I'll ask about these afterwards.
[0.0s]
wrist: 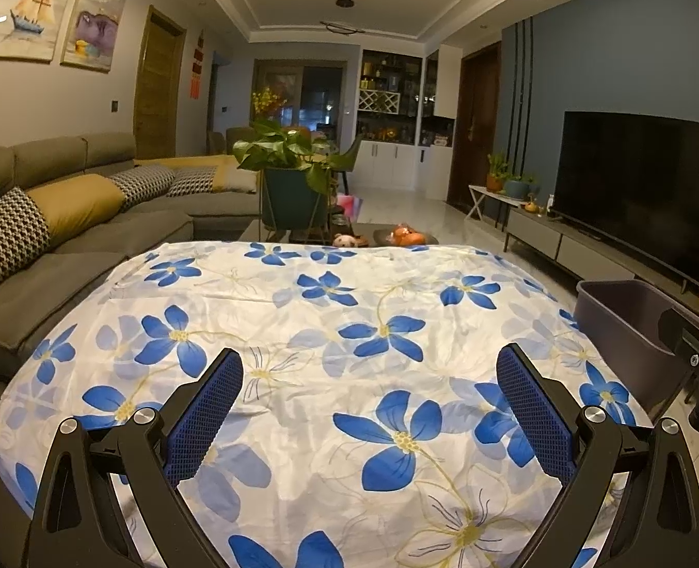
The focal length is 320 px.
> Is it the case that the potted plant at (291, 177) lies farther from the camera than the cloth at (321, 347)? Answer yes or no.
Yes
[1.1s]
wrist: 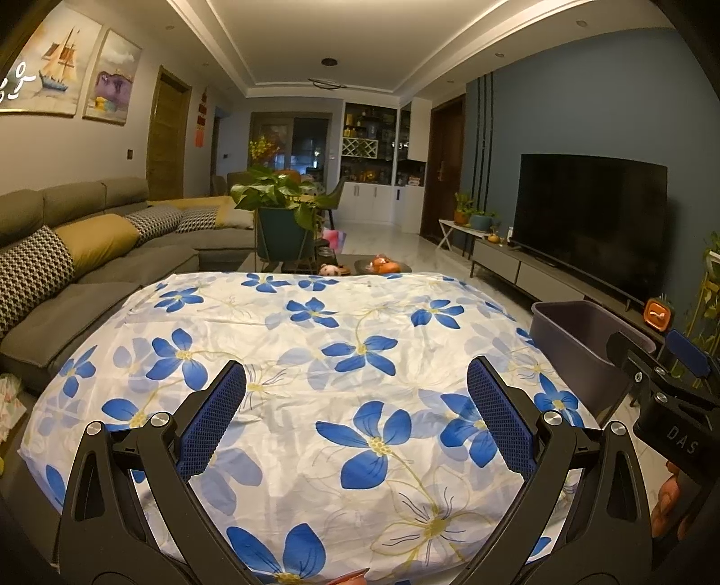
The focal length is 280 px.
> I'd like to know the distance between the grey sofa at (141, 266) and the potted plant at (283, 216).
approx 0.919 m
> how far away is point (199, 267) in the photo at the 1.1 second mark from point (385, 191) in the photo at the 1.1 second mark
Around 3.999 m, point to point.
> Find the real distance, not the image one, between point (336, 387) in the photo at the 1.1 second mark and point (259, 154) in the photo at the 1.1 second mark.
Somewhere around 3.805 m.
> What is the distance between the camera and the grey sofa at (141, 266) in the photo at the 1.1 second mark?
It's roughly 1.019 m from the lens.
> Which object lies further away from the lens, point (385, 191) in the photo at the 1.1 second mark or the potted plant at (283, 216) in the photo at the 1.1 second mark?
My answer is point (385, 191) in the photo at the 1.1 second mark.
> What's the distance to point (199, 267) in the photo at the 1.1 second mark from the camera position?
It's 1.491 m away.
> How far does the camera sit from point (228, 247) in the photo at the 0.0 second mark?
Looks like 0.552 m.
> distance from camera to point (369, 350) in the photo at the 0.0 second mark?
Roughly 0.331 m from the viewpoint.
